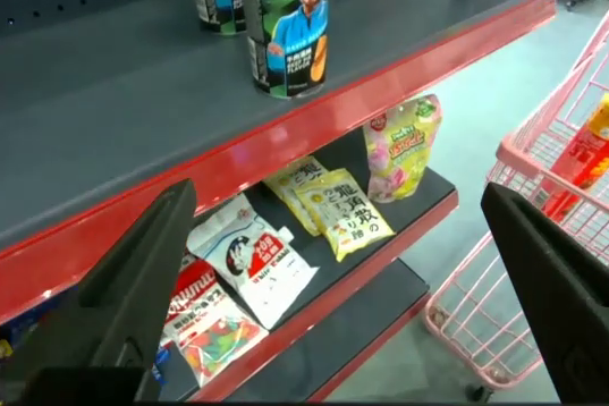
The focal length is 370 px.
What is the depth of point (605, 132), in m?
0.536
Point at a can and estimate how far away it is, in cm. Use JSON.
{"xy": [285, 22], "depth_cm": 26.2}
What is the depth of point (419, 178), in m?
0.800
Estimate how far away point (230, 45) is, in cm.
38.0
